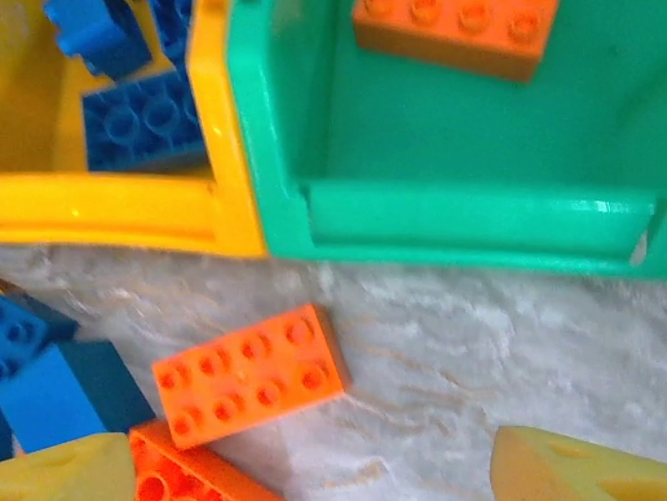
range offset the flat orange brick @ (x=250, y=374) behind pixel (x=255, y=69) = 5.2cm
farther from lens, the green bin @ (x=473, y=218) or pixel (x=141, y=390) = pixel (x=141, y=390)
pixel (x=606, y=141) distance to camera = 17.4cm
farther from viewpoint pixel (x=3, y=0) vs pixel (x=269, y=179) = pixel (x=3, y=0)
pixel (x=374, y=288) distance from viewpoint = 18.5cm
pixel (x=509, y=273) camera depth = 17.7cm
